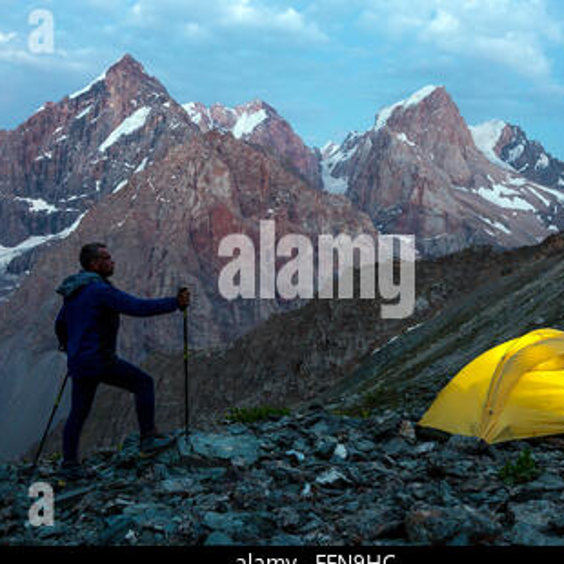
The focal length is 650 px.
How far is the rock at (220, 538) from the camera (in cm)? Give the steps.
Edge pixels: (203, 542), (233, 541)
Actual size ≈ 26.7 cm
Apparent size = √((233 − 203)² + (542 − 541)²) = 30 px
Distance = focal length × actual size ÷ apparent size = 650 × 26.7 ÷ 30 = 578.5 cm
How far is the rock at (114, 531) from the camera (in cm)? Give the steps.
Edge pixels: (100, 544), (132, 519)
Actual size ≈ 38.4 cm
Apparent size = √((132 − 100)² + (544 − 519)²) = 41 px
Distance = focal length × actual size ÷ apparent size = 650 × 38.4 ÷ 41 = 608.8 cm
